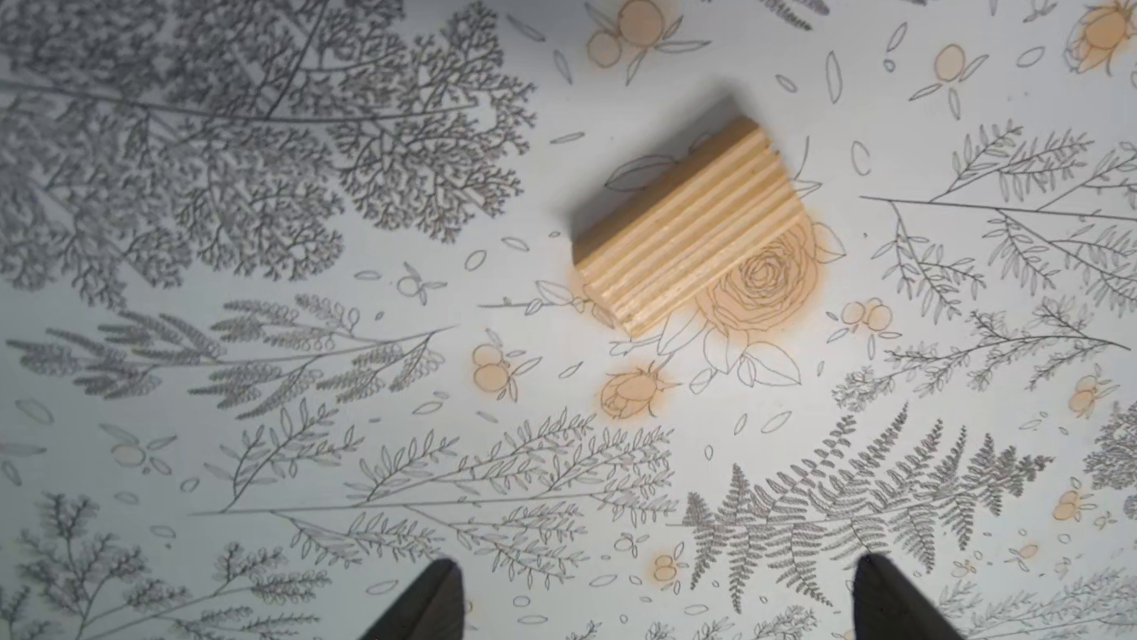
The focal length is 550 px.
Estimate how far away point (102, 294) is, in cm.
14.4
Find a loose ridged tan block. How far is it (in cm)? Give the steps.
Position in the image: (692, 235)
Edges: (587, 295), (784, 162)
Size in the image = sqrt((784 - 587)^2 + (295 - 162)^2) = 238 px
Physical size ≈ 6.2 cm
Depth = focal length * physical size / size in the image = 550 * 6.2 / 238 = 14.3 cm
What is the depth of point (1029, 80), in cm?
16.2
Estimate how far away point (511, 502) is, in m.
0.19
